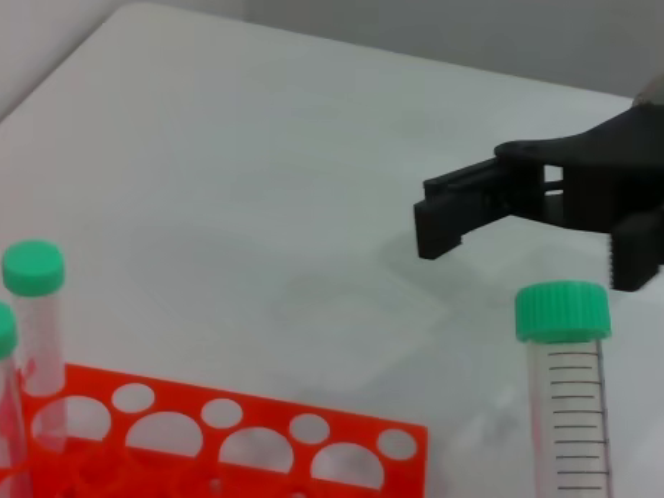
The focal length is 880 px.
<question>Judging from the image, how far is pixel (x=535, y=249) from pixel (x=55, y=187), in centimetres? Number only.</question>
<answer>34.6</answer>
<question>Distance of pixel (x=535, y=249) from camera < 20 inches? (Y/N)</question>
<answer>N</answer>
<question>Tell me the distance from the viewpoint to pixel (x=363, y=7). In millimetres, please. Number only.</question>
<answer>1189</answer>
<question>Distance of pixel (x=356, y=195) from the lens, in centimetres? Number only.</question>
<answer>66.9</answer>
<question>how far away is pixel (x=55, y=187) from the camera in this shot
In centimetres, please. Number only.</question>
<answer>62.8</answer>
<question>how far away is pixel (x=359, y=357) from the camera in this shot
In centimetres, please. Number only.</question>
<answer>52.9</answer>
